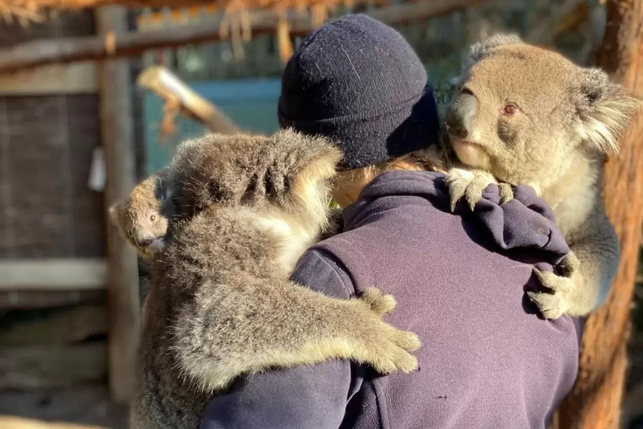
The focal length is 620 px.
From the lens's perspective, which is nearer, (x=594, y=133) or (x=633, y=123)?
(x=594, y=133)

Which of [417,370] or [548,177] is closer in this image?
[417,370]

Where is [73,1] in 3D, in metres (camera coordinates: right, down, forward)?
(-1.23, -1.06, 3.10)

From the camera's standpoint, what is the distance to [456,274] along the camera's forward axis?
3.75 feet

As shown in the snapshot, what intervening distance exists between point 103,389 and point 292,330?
4.67m

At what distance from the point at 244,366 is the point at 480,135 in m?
0.84

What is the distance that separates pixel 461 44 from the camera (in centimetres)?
453

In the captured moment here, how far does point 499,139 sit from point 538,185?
22cm

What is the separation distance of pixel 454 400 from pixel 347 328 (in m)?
0.23

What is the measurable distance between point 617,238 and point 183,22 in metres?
3.46

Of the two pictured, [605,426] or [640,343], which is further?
[640,343]

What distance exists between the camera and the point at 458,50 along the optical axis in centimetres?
452

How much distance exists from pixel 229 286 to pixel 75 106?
14.0ft

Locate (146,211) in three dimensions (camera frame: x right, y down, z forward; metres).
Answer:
(-0.41, -0.01, 1.47)

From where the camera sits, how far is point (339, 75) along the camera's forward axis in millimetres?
1449

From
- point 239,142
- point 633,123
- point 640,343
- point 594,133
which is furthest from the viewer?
point 640,343

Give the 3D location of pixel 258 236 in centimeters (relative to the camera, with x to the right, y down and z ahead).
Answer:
(-13, 5, 131)

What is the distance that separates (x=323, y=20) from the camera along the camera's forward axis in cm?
349

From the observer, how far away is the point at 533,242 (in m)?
1.22

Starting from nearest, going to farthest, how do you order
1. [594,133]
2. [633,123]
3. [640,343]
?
[594,133] < [633,123] < [640,343]

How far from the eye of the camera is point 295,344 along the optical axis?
115 cm

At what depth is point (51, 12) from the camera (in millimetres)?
3539

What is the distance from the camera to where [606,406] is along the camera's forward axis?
2.36 m
